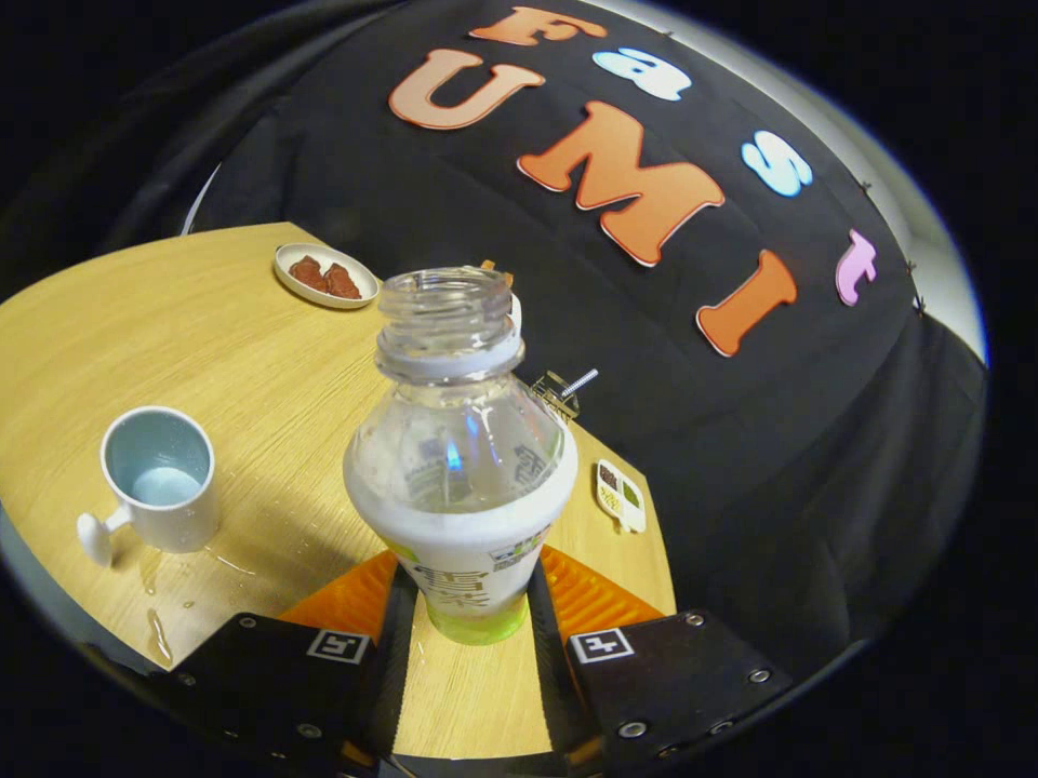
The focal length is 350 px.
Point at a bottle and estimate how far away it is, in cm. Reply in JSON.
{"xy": [461, 457], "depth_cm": 7.4}
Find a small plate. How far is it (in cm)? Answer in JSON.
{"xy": [293, 252], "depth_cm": 56.2}
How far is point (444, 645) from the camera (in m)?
0.23
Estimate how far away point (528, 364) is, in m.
0.74
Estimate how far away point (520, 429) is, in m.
0.08
